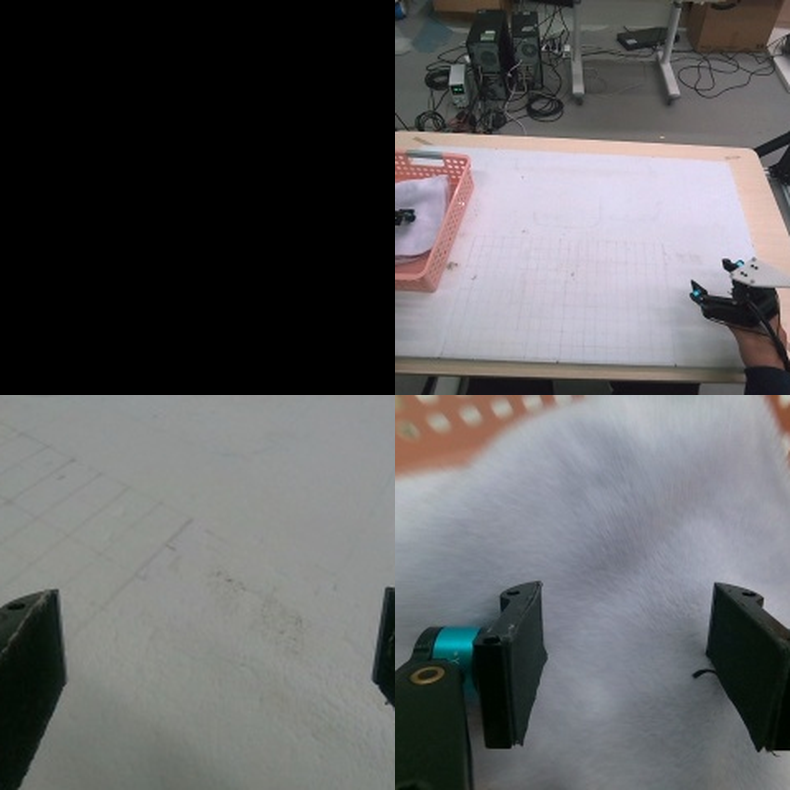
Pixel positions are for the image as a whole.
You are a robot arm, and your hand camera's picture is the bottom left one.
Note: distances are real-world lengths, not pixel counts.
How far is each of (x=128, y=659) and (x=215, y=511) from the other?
0.100 m

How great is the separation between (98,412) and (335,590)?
184mm

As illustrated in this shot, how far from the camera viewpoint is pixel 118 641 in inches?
6.72

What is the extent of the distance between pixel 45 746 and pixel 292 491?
185 mm

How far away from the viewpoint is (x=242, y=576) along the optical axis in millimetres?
203

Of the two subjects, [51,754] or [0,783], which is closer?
[0,783]

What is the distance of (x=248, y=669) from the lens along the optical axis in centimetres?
17.2

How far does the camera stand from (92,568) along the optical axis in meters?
0.193

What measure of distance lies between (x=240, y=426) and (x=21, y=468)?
0.466 ft

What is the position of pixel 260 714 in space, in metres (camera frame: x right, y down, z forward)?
(0.023, 0.044, 0.160)

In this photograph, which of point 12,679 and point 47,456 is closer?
point 12,679

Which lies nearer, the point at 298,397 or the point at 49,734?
the point at 49,734

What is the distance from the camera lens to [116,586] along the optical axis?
0.189 meters

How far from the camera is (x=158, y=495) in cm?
23.3

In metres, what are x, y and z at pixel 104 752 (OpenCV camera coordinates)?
(-0.031, 0.053, 0.143)

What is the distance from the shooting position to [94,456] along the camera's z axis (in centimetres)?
24.7

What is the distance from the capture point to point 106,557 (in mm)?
198
